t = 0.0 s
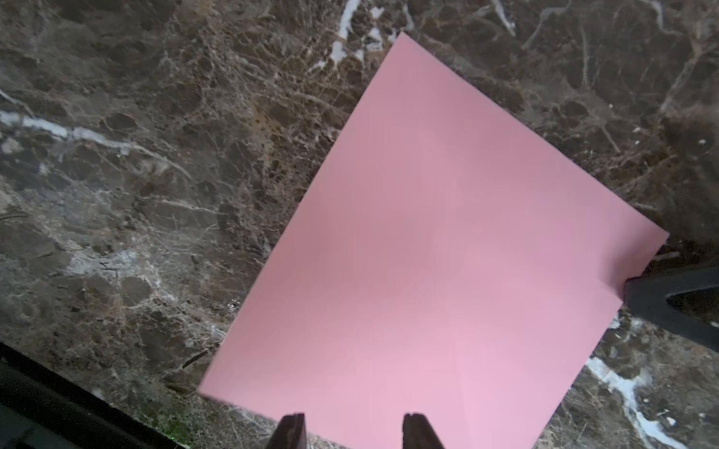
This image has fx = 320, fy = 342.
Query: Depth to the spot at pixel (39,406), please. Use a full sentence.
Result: The camera's distance to the spot at pixel (39,406) comes out to 169 millimeters.
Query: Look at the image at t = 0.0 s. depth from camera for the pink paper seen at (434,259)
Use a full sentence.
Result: The picture puts the pink paper seen at (434,259) at a depth of 188 millimeters.
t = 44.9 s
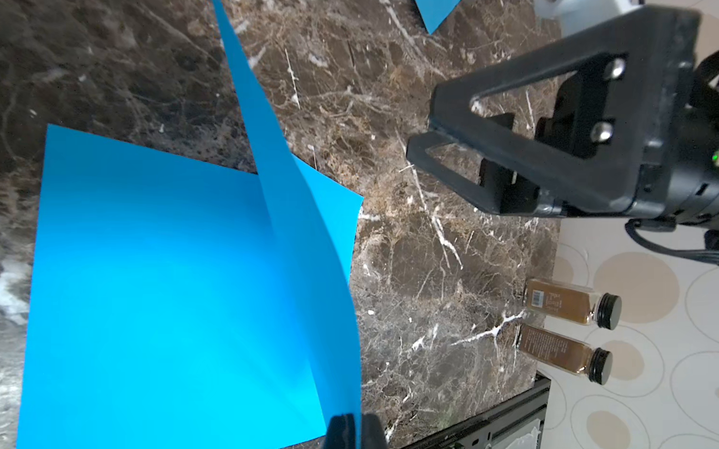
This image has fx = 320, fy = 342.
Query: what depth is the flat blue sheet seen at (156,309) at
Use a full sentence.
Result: Looking through the camera, the flat blue sheet seen at (156,309) is about 180 millimeters away.
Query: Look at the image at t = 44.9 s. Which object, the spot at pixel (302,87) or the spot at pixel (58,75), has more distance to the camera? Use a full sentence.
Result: Given the spot at pixel (302,87) and the spot at pixel (58,75), the farther one from the lens is the spot at pixel (302,87).
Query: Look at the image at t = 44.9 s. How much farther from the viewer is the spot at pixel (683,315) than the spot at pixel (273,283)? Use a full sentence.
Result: The depth gap between the spot at pixel (273,283) and the farther spot at pixel (683,315) is 241 millimeters.
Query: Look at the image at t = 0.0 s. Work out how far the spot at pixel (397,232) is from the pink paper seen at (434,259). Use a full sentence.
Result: Between the spot at pixel (397,232) and the pink paper seen at (434,259), the distance is 26 millimeters.
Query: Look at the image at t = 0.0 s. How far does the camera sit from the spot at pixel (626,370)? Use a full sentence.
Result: The range from the camera to the spot at pixel (626,370) is 191 millimeters.
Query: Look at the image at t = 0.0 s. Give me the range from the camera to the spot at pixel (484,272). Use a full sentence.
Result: The spot at pixel (484,272) appears at a camera distance of 189 millimeters.
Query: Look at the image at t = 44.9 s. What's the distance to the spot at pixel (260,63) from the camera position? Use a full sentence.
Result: The spot at pixel (260,63) has a depth from the camera of 210 millimeters.
